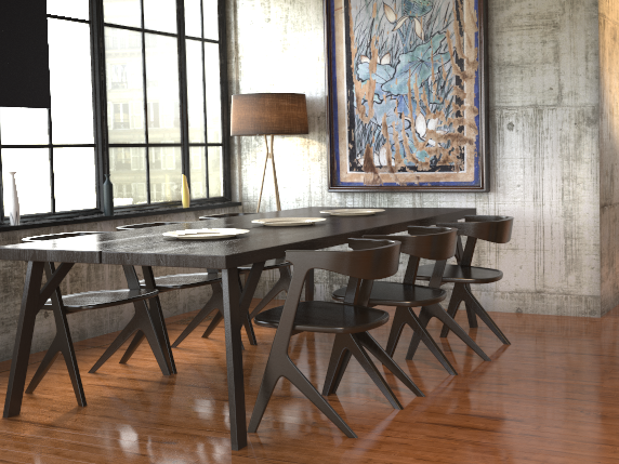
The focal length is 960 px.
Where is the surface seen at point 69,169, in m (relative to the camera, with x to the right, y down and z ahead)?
(-1.96, -0.52, 8.00)

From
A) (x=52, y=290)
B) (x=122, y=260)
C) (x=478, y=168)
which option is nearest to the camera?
(x=122, y=260)

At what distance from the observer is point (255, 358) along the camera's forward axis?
7.09 m

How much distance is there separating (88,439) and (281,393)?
1310mm

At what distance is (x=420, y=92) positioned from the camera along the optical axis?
886 cm

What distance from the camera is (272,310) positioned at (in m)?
5.50

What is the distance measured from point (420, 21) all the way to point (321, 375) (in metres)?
3.84

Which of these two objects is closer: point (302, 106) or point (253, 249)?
point (253, 249)

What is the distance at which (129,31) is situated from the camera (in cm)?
860

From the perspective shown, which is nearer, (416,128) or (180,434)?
(180,434)

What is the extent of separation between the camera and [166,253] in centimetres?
500

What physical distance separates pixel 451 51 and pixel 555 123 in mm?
1169

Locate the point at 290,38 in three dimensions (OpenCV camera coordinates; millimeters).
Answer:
(-187, -1935, 9562)

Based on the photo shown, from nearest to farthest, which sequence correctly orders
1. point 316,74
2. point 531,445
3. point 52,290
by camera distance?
1. point 531,445
2. point 52,290
3. point 316,74

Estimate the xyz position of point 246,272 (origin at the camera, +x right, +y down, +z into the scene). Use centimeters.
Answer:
(-51, 32, 778)

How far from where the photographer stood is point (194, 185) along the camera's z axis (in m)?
9.48

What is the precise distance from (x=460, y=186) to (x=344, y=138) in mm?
1289

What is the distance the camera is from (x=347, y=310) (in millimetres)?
5551

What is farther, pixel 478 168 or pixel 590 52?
pixel 478 168

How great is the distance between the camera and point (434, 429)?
515 cm

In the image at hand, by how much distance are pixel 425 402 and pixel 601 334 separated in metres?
2.46

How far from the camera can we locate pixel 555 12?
27.0 ft

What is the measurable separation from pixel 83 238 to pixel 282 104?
3.35 metres
